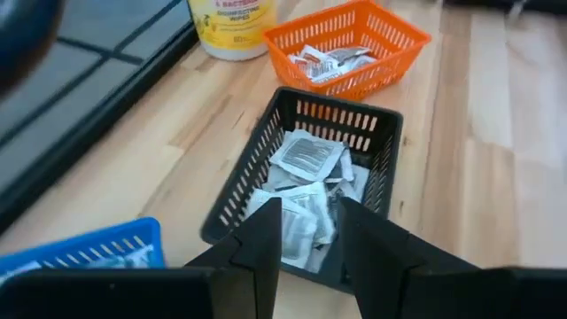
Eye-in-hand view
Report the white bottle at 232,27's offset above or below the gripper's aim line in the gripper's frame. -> up by 9.0 centimeters
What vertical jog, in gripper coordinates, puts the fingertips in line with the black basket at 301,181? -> down by 4.6 centimeters
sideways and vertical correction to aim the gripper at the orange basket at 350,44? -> right by 7.8 centimeters, up by 7.3 centimeters
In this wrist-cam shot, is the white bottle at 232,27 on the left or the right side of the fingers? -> left
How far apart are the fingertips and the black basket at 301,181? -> 14.1 centimeters
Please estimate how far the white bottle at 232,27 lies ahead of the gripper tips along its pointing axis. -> 28.2 centimeters
